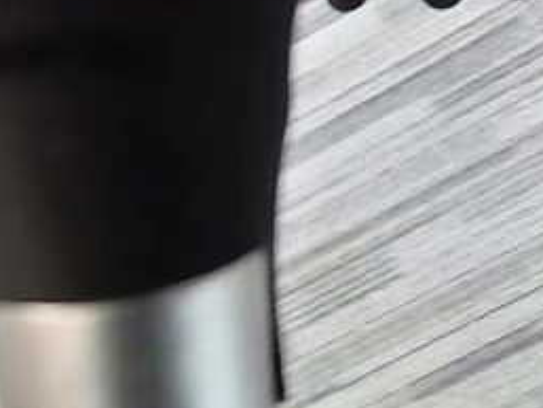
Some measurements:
How far away from the viewer does the spot at x=186, y=360 sit (meters)?
0.059 metres
How far away from the viewer does the spot at x=489, y=17 sit (meters)?
0.565 metres
How far away from the viewer does the spot at x=470, y=187 sit (meters)?
0.556 metres
How far away from the viewer does the spot at x=134, y=328 sit (meters)?
0.057 metres
